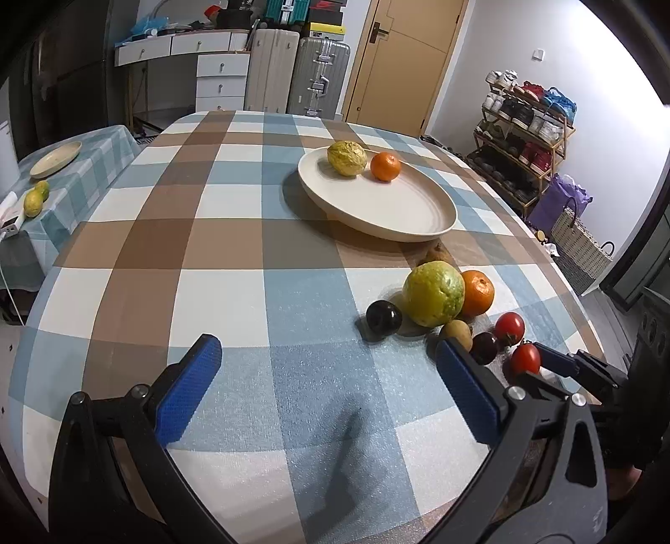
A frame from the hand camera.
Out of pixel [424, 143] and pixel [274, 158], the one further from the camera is pixel [424, 143].
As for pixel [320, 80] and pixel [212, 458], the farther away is pixel [320, 80].
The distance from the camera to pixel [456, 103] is 235 centimetres.
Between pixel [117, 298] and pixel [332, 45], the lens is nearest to pixel [117, 298].
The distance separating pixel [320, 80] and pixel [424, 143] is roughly 136 centimetres.
